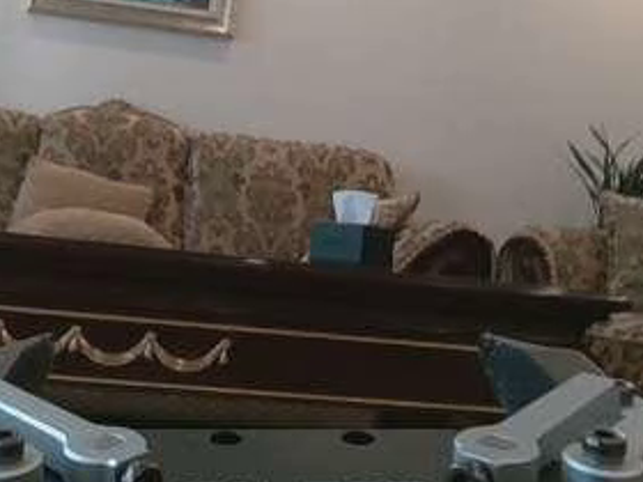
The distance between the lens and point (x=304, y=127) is 357.3 cm.
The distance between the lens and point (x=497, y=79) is 378.3 cm.
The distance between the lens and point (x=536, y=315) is 146.1 cm.
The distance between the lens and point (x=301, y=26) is 357.9 cm.
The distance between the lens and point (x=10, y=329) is 126.0 cm.
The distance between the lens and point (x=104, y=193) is 300.3 cm.
